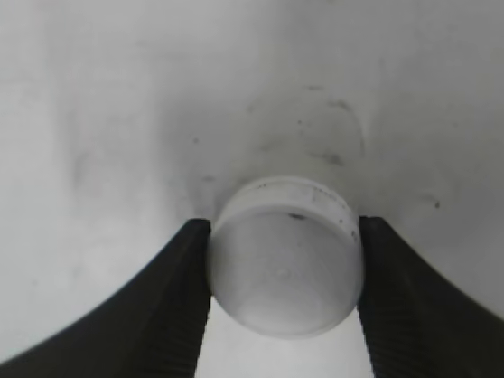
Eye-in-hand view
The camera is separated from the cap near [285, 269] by 0.103 metres.
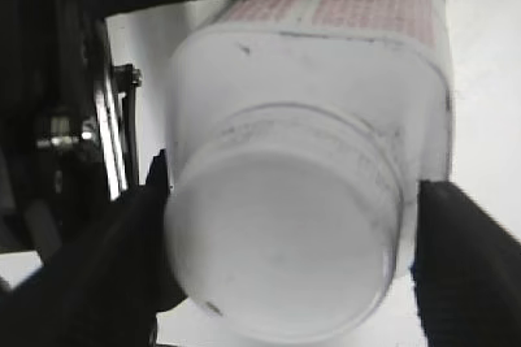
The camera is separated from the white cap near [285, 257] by 0.096 metres.
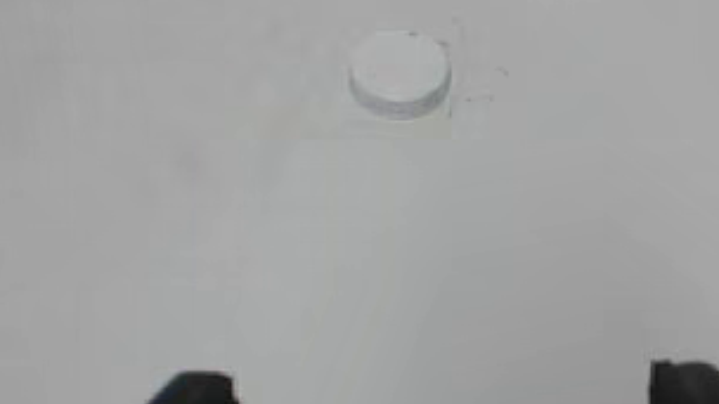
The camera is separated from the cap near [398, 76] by 0.447 metres.
